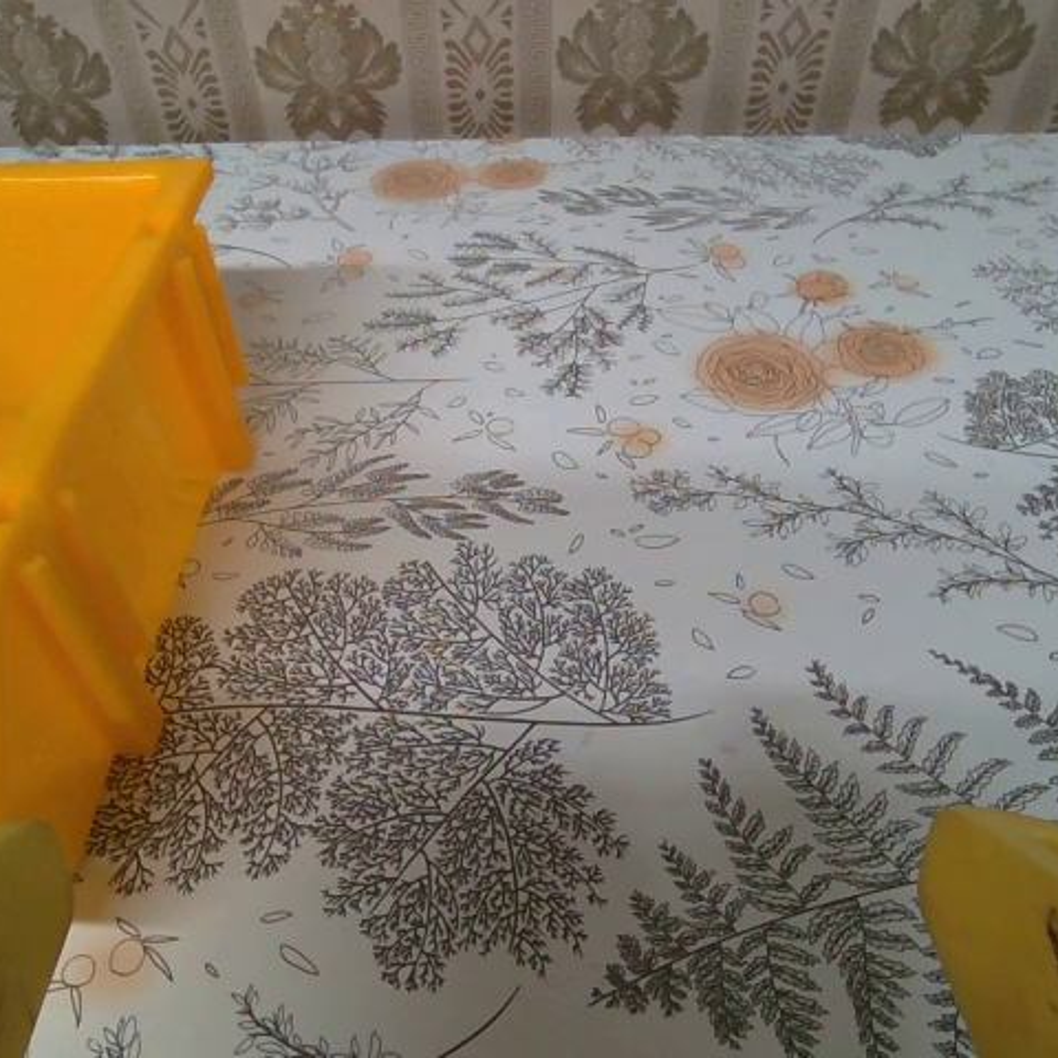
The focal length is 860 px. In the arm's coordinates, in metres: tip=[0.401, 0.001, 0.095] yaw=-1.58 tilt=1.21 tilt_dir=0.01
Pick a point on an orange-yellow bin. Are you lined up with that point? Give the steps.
Orange-yellow bin: pixel (9, 364)
Spot straight below the gripper: (515, 1046)
Gap right in the picture ≈ -0.143 m
Gap up in the picture ≈ 0.173 m
Picture right, in the arm's axes = (cos(yaw), sin(yaw)) = (cos(-1.58), sin(-1.58)) = (-0.009, -1.000)
Picture up, in the arm's axes = (-sin(yaw), cos(yaw)) = (1.000, -0.009)
Move = gap right · picture right + gap up · picture up = -0.143 · (-0.009, -1.000) + 0.173 · (1.000, -0.009) = (0.174, 0.141) m
Goal = tip + move = (0.401, 0.001) + (0.174, 0.141) = (0.575, 0.142) m
Distance to move = √(0.174² + 0.141²) = 0.224 m
Lined up (within 0.02 m)? 0.224 ≥ 0.02, so no
